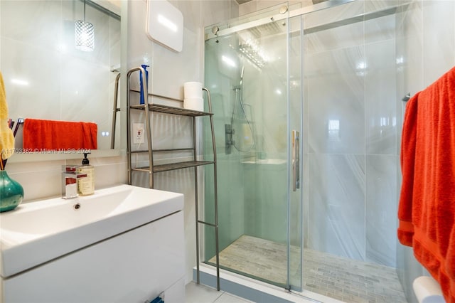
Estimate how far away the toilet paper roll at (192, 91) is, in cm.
152.0
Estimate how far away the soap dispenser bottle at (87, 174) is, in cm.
90.5
